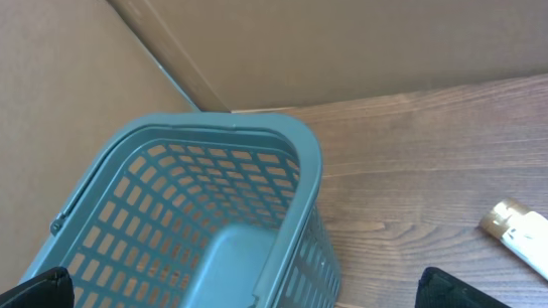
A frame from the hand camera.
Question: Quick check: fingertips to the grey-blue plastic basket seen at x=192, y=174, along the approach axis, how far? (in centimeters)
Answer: About 35.3 cm along the axis.

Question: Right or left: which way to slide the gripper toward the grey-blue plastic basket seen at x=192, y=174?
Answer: Going by the photo, left.

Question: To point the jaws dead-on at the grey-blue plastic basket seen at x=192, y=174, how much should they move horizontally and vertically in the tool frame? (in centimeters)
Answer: Go 6.5 cm to the left and 14.3 cm down.

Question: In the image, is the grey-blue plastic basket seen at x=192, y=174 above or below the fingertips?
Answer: In the image, the grey-blue plastic basket seen at x=192, y=174 is above the fingertips.

